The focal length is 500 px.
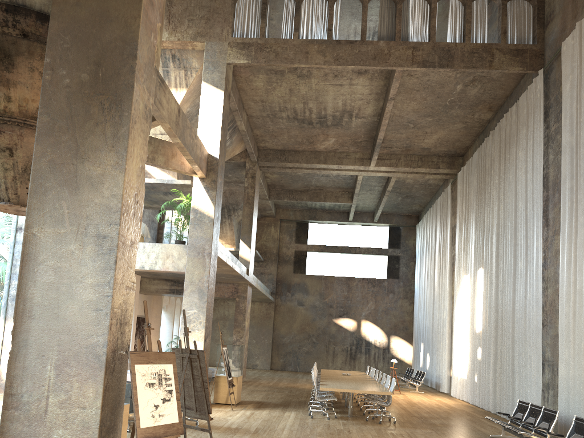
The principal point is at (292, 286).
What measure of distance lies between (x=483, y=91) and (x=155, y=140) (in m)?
9.55

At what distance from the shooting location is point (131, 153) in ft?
18.7

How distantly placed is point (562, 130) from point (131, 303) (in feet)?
32.4

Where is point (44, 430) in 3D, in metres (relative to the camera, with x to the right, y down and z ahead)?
(-2.63, 1.53, 5.31)

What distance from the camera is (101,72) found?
5727mm

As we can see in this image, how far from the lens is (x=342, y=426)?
1076cm

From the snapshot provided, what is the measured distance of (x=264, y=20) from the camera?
1304 centimetres

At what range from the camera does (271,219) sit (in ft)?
96.2

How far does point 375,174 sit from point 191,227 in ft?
35.0

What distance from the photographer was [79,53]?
5770 mm

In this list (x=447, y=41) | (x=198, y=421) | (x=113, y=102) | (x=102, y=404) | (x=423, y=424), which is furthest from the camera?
(x=447, y=41)

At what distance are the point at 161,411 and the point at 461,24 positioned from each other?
12598 mm

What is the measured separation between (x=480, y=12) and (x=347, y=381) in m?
10.3

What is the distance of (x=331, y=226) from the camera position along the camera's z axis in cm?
5852

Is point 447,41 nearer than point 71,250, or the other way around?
point 71,250

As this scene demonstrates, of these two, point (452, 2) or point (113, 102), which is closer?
point (113, 102)

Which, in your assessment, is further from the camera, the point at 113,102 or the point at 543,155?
the point at 543,155

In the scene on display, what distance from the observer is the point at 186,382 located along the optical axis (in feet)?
24.7

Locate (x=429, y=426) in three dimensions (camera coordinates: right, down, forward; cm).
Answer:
(315, 321, 1153)

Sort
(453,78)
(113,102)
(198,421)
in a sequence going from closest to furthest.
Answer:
(113,102) → (198,421) → (453,78)

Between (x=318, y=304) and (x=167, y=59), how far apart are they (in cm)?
1761

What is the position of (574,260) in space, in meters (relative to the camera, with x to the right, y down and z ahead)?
(5.61, -0.52, 9.95)

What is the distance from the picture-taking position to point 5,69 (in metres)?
7.55
